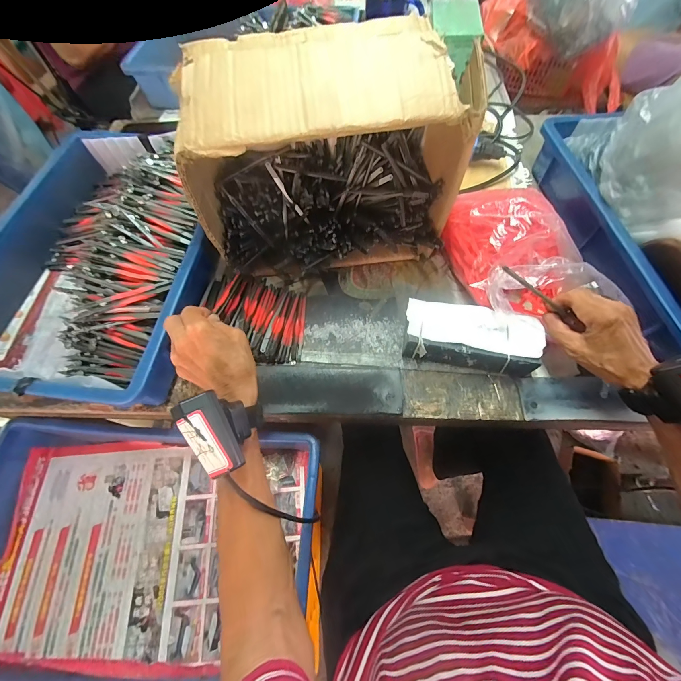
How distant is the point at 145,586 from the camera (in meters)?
0.391

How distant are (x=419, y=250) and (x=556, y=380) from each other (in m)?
0.252

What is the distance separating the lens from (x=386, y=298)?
442mm

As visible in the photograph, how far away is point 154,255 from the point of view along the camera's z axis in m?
0.384

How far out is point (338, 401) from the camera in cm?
36.6

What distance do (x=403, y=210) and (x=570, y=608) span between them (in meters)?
0.442

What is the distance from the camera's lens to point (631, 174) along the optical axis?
1.248 ft

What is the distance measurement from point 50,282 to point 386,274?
49.9 cm

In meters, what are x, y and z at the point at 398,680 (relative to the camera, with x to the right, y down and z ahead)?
(0.044, 0.258, 0.235)

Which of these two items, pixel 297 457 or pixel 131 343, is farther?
pixel 297 457

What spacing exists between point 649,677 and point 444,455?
0.537m

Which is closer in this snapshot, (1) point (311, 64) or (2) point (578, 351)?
(1) point (311, 64)

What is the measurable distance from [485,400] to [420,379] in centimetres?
8.0

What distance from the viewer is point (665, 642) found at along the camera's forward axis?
0.671m

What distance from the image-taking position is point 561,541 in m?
0.394

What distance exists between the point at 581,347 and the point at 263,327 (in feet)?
1.163

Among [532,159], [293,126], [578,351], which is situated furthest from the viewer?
[532,159]

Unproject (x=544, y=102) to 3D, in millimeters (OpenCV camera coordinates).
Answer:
(526, -613, 798)

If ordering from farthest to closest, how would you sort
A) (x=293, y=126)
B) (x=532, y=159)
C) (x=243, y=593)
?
(x=532, y=159), (x=293, y=126), (x=243, y=593)

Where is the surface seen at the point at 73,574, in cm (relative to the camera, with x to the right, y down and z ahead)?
(-34.3, 30.1, 39.9)

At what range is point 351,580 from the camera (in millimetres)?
400

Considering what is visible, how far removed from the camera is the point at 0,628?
37.6cm

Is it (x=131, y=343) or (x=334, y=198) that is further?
(x=334, y=198)
